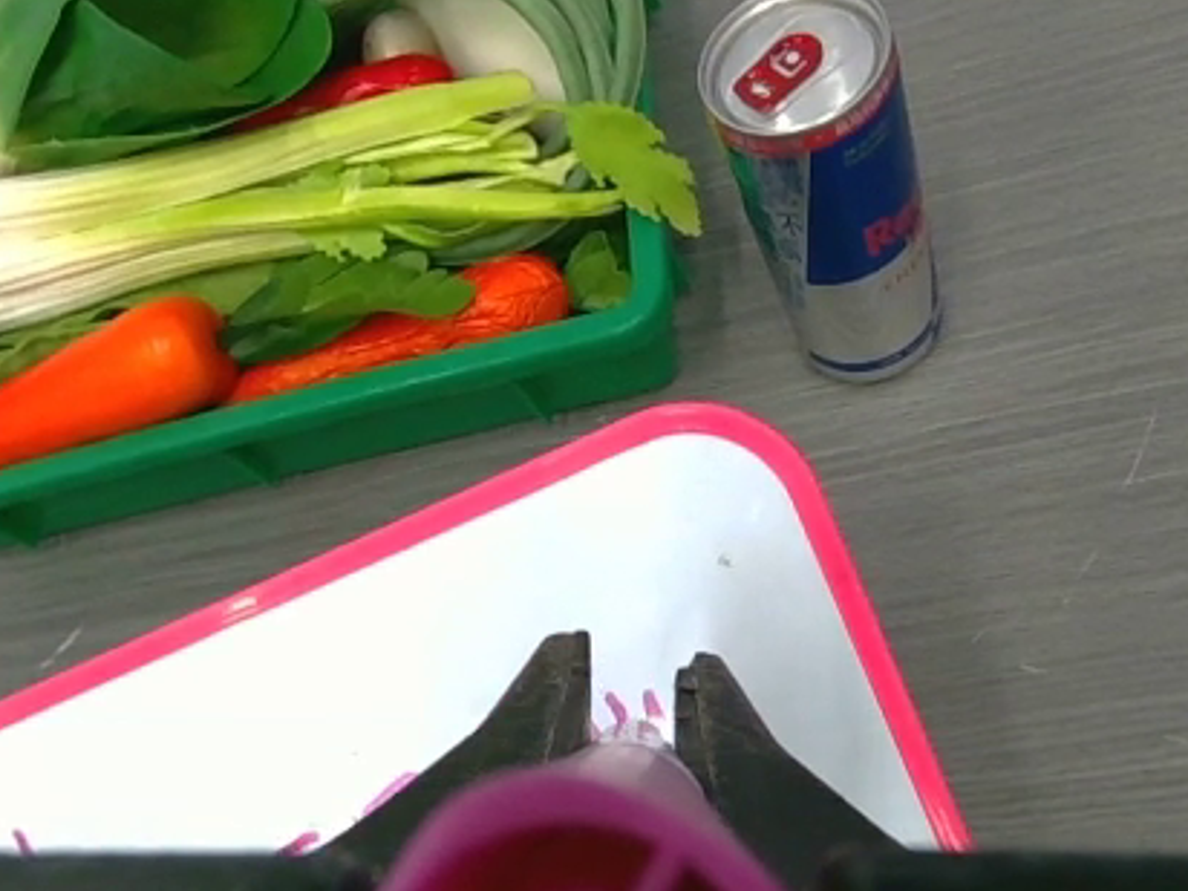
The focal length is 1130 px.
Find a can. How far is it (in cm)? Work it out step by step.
Pixel: (800, 70)
Edge pixels: (747, 210), (916, 154)
Span in the image = √((916 − 747)² + (210 − 154)²) = 178 px
True span ≈ 4.9 cm
Distance = focal length × true span / span in the image = 1130 × 4.9 / 178 = 31.1 cm
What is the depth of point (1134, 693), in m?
0.336
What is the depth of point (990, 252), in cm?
40.5
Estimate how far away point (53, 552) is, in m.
0.500
